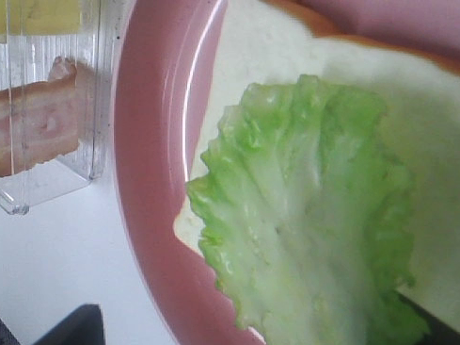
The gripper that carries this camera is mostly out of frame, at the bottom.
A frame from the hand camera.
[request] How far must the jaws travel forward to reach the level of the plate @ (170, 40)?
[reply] ~103 millimeters
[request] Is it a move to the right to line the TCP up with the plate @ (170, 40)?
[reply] no
